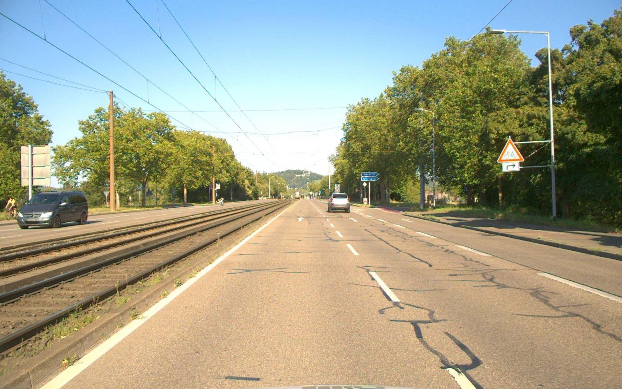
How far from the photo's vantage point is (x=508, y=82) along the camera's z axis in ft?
118

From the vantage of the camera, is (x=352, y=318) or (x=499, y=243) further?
(x=499, y=243)

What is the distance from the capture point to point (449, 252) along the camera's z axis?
14.5 m

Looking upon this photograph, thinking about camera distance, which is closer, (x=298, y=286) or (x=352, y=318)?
(x=352, y=318)

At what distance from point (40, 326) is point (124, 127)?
67.6m

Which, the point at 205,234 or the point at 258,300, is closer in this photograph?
the point at 258,300

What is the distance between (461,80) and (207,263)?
4280cm

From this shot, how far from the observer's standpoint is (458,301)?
7637 mm

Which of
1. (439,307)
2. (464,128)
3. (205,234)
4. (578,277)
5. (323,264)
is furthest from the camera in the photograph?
(464,128)

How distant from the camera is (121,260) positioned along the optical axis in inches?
519

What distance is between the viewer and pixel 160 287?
7878 millimetres

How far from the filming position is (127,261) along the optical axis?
44.3 ft

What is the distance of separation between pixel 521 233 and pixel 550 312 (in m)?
14.1

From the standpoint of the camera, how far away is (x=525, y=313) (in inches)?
271

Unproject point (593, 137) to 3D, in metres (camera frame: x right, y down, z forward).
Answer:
(11.96, -2.19, 22.61)

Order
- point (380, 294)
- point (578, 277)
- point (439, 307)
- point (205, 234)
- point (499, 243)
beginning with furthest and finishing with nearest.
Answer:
point (205, 234) > point (499, 243) > point (578, 277) > point (380, 294) > point (439, 307)

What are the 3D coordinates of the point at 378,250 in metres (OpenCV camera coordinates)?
(1.75, 1.58, 14.72)

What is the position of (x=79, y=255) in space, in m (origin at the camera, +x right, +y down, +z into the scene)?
(-6.48, 1.69, 14.32)

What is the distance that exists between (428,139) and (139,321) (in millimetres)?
46573

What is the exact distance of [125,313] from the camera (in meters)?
6.30

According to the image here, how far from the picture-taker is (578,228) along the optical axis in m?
20.8

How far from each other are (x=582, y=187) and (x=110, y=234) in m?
20.9

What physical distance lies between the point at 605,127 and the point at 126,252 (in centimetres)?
1632
